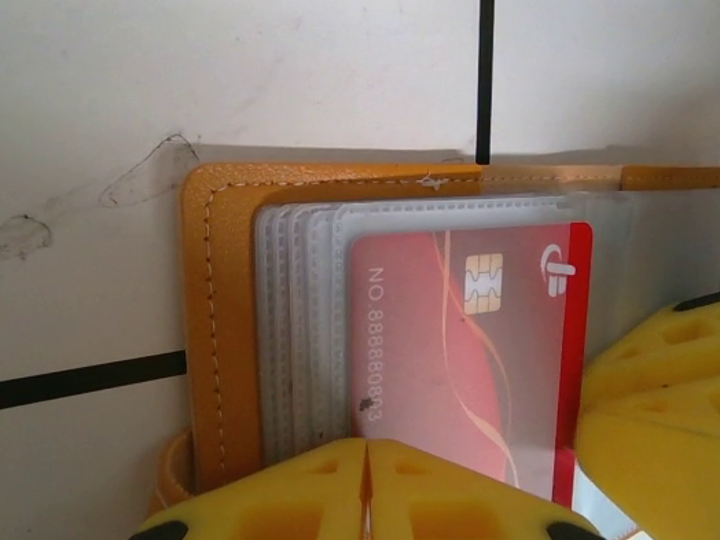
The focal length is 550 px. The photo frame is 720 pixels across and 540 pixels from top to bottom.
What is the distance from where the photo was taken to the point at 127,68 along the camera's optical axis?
0.245ft

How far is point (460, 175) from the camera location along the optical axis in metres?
0.10

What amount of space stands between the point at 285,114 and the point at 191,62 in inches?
0.63

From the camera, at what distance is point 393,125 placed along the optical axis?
9.9cm

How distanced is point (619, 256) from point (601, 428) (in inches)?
1.57

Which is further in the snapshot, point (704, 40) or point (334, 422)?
point (704, 40)

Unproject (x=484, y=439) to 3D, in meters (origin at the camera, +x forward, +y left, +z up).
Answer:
(0.105, -0.024, -0.033)

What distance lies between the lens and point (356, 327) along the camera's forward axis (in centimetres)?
8.9

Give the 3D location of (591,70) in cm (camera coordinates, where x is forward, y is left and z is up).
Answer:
(12.4, -5.4, 4.6)

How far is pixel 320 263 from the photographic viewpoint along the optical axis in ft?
0.28

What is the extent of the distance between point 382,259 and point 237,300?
0.079 ft

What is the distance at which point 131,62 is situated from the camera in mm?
75

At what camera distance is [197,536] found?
0.06 meters

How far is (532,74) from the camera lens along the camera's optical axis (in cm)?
11.5

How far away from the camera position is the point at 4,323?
72 millimetres

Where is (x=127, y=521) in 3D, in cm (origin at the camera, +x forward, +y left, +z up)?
(8.4, 3.6, -3.9)

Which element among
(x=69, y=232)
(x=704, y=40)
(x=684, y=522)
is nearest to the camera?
(x=69, y=232)

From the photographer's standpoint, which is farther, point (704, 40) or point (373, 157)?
point (704, 40)

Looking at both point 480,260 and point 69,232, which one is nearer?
point 69,232

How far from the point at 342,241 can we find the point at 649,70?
10.1 centimetres

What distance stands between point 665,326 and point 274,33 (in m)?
0.11

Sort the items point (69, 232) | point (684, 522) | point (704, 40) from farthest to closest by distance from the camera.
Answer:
point (704, 40), point (684, 522), point (69, 232)
